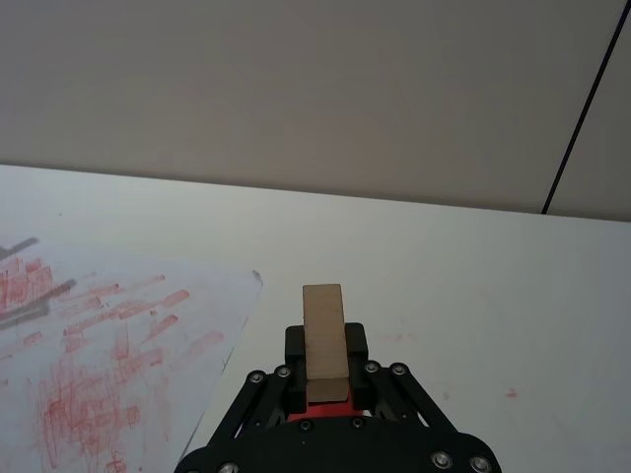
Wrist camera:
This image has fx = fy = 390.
Judging by eye, the surface at (409, 78) is 35.5 cm from the camera.
The stamp at (325, 341) sits 15.9 cm from the camera.
From the surface at (243, 340) to the stamp at (325, 341) it is 14.8 cm.
The distance from the camera to the surface at (234, 451) is 10.2 cm.
The real-world distance between the surface at (599, 353) and the surface at (409, 78) is approximately 26.9 cm.
